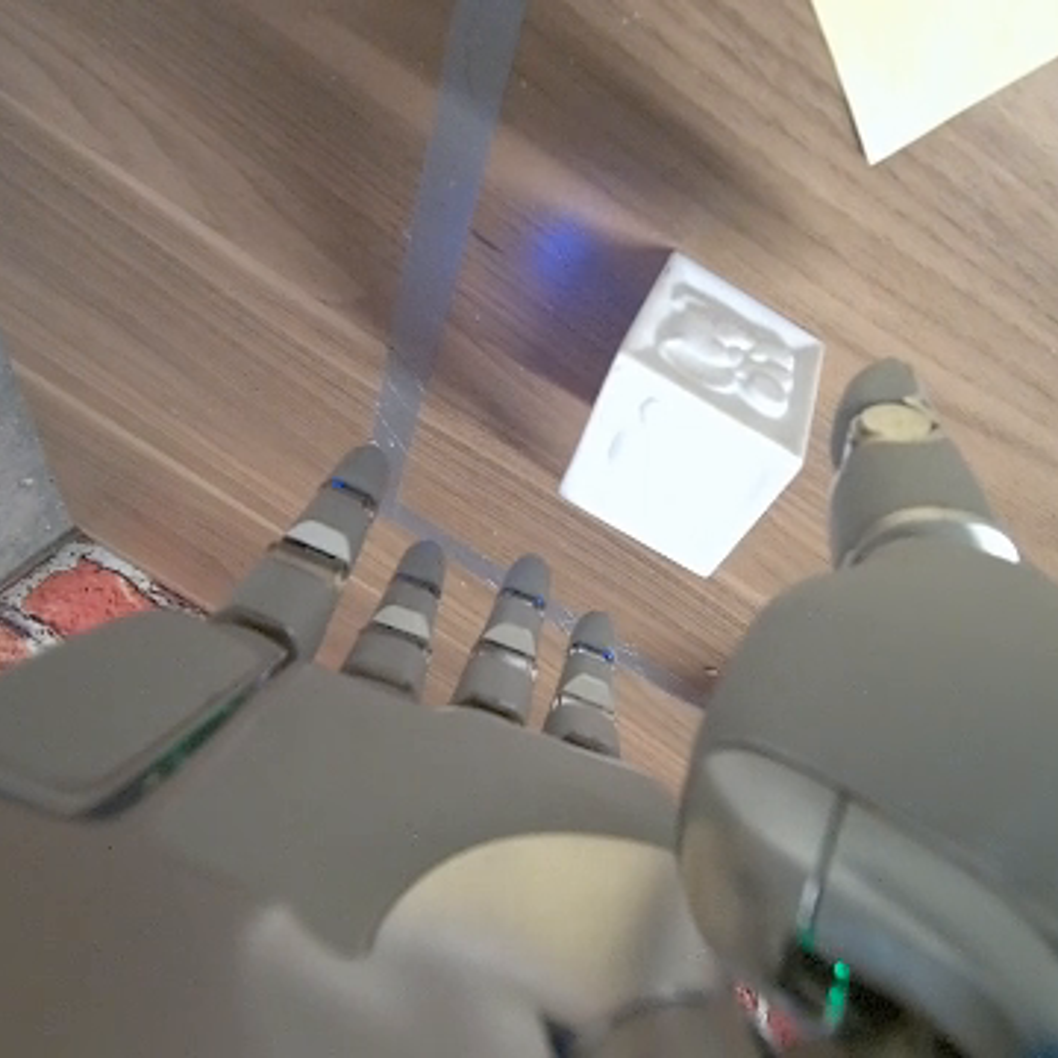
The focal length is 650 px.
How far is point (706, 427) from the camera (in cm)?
16.5
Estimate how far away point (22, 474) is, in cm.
43.1
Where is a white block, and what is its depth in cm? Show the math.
Location: (689, 456)
Edges: (612, 371), (794, 473)
Span in pixels = sqrt((794 - 612)**2 + (473 - 371)**2) = 209 px
Actual span ~ 5.2 cm
Distance from the camera = focal length * actual span / span in pixels = 650 * 5.2 / 209 = 16.2 cm
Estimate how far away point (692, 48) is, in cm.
15.8
